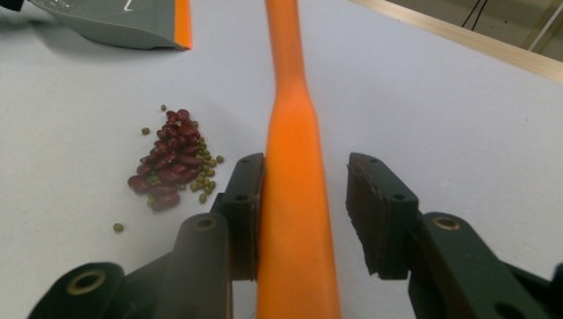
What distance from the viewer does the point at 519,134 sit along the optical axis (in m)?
0.221

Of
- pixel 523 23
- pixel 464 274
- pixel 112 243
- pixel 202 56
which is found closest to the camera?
pixel 464 274

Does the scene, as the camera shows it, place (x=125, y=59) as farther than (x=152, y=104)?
Yes

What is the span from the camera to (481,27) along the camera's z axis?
3.774ft

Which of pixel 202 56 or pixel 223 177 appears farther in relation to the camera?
pixel 202 56

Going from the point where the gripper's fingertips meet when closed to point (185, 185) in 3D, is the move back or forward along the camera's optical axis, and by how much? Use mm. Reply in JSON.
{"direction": "forward", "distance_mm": 67}

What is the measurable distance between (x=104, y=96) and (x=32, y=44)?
0.131m

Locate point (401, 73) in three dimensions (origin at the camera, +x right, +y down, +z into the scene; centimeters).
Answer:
(11.5, -8.1, 27.4)

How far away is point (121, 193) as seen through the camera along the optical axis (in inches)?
6.86

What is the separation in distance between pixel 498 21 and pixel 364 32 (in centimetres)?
114.8

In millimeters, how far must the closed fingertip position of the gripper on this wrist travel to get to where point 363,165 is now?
27

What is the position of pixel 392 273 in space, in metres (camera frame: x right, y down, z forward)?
(0.029, 0.030, 0.076)

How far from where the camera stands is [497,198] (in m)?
0.181

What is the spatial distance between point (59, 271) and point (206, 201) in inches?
3.10

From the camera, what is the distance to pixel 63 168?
7.32 inches

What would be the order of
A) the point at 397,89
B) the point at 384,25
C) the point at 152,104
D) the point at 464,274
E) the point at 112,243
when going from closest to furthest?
the point at 464,274, the point at 112,243, the point at 152,104, the point at 397,89, the point at 384,25

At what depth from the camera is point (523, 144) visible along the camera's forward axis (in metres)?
0.215

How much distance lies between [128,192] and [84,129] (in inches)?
2.97

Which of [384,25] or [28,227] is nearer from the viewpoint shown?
[28,227]

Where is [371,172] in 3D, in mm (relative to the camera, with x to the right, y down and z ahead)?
(27, 4, 87)

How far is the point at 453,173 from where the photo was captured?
0.194 m

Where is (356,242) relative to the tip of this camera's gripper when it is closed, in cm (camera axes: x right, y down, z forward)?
(3.2, 3.9, 4.5)

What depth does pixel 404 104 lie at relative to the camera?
0.794 ft

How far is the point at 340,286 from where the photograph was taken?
0.466 feet

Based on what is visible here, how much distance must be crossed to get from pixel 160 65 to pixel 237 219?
24.4 cm

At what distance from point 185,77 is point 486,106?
0.263m

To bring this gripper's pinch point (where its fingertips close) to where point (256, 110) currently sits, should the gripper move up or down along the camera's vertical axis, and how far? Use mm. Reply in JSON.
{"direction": "up", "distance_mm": 45}
